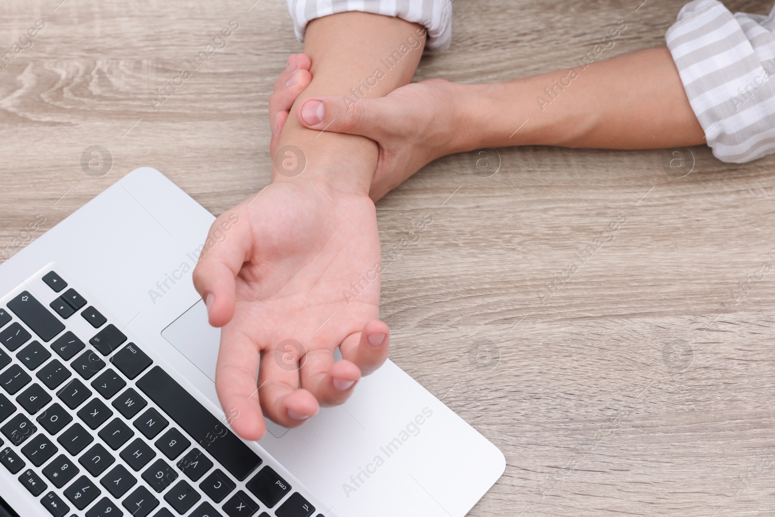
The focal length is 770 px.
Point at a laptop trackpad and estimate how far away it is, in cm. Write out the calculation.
Pixel: (203, 346)
Opposite edges: (180, 317), (276, 436)
Size in the image = √((276 - 180)² + (436 - 317)²) = 153 px
Physical size ≈ 9.6 cm
Depth = focal length × physical size / size in the image = 770 × 9.6 / 153 = 48.3 cm
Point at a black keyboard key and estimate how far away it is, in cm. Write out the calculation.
Pixel: (198, 423)
Opposite edges: (146, 373), (251, 471)
Size in the image = √((251 - 146)² + (471 - 373)²) = 144 px
Physical size ≈ 8.3 cm
Depth = focal length × physical size / size in the image = 770 × 8.3 / 144 = 44.4 cm
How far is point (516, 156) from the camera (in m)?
0.58
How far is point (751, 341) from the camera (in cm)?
50.6
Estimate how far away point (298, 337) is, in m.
0.46
